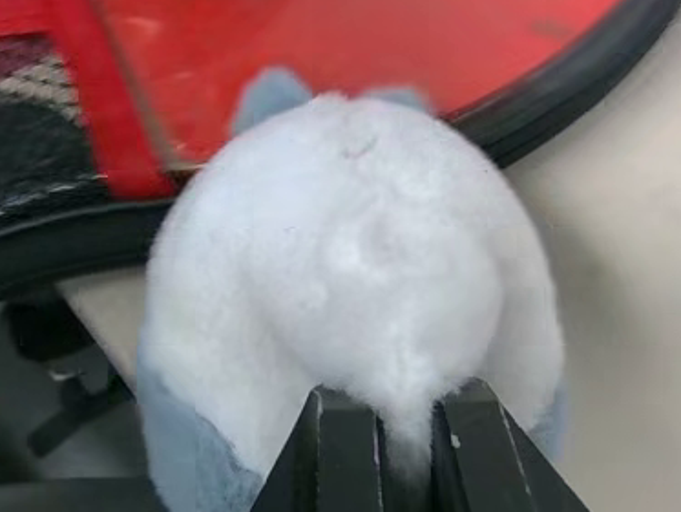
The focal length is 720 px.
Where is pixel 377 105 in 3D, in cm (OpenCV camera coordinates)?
(0.5, -2.1, 10.6)

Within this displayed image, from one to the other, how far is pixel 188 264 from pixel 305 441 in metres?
0.036

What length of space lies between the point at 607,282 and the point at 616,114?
0.146 feet

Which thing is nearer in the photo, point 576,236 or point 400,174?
point 400,174

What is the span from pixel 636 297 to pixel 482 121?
5.6 centimetres

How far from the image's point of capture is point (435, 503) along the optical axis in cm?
7.6

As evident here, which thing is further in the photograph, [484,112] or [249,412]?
[484,112]

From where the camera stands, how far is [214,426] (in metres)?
0.098

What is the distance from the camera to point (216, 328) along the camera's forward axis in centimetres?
9.8

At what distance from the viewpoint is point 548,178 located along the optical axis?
0.184 meters

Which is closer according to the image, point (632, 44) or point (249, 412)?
point (249, 412)

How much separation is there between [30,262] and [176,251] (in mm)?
73

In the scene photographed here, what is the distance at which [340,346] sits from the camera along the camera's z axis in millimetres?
86

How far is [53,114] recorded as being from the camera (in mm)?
162

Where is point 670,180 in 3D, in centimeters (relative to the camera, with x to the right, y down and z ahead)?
(8.2, -1.9, 18.5)

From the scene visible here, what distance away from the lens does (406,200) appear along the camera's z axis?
93mm

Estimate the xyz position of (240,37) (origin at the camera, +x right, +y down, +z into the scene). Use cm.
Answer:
(-2.4, -5.2, 17.7)

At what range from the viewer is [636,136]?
0.188 meters

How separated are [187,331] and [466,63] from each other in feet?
0.342

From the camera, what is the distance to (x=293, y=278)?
91mm
